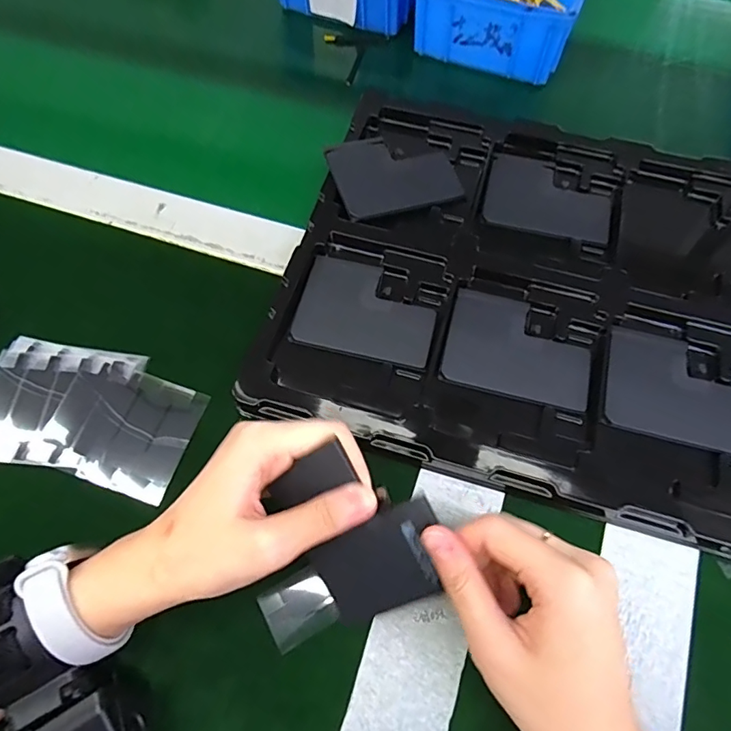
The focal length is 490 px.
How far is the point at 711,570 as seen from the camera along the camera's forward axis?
0.273 meters

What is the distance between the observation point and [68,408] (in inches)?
12.49

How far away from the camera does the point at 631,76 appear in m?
0.447

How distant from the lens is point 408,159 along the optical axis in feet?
1.248

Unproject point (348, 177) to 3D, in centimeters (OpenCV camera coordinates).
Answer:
(-1.3, -14.1, 36.9)

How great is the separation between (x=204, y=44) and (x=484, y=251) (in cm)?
150.1

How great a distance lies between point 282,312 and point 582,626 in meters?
0.237

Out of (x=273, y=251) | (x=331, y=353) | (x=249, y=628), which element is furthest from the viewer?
(x=273, y=251)

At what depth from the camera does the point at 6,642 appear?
0.211 meters

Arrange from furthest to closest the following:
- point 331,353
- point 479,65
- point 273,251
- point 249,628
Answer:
point 479,65 → point 273,251 → point 331,353 → point 249,628

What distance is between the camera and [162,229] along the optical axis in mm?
378

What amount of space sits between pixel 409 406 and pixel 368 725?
16.8 cm

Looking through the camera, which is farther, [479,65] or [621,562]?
[479,65]

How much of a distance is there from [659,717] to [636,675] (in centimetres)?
2.0

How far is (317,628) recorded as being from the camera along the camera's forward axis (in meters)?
0.267

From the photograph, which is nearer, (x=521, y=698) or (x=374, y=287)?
(x=521, y=698)

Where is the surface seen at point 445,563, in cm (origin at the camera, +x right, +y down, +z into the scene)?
(3.5, 8.8, 22.0)

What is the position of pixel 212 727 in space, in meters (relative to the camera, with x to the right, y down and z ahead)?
(-0.078, 0.183, 0.250)

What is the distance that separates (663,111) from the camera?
426mm

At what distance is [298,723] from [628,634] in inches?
7.09

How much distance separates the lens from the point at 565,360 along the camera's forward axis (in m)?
0.314

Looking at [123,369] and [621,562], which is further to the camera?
[123,369]

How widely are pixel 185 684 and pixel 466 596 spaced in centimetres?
15.9
